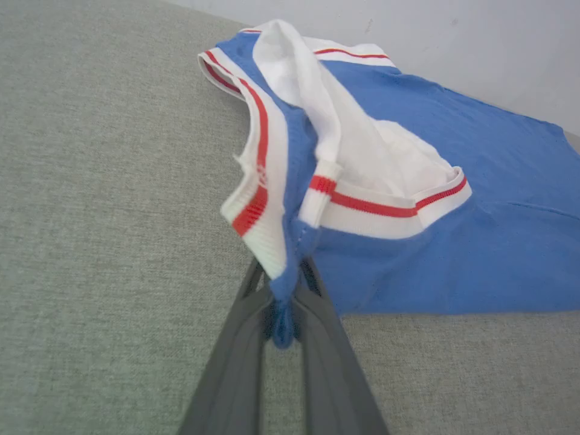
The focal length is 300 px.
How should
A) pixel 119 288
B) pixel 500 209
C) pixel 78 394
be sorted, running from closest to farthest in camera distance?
1. pixel 78 394
2. pixel 119 288
3. pixel 500 209

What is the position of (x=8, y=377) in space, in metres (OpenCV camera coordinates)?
(-0.101, 0.057, 0.100)

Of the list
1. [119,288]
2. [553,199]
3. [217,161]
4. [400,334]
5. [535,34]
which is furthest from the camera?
[535,34]

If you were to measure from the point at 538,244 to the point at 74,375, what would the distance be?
0.294 meters

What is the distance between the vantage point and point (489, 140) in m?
0.301

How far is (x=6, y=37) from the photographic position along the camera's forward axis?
0.192m

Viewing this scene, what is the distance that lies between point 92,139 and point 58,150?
0.017 metres

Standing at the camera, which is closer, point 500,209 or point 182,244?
point 182,244

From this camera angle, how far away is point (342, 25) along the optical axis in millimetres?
459

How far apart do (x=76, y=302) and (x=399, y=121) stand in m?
0.265

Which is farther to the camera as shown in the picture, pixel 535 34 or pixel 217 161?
pixel 535 34

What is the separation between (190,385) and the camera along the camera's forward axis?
0.115 m

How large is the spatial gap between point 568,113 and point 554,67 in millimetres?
140

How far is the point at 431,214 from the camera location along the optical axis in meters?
0.175

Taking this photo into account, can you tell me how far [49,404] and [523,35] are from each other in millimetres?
696

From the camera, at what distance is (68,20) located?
22.3 cm

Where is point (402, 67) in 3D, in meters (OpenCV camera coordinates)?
(0.193, -0.259, 0.516)

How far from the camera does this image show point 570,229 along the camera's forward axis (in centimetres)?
24.6

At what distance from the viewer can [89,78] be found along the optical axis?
0.187 m

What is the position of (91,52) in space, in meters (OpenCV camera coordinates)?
(-0.136, -0.113, 0.204)

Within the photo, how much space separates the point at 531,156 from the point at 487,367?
26.6 centimetres

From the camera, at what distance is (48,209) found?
0.133 meters

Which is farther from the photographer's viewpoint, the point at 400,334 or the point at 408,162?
the point at 408,162
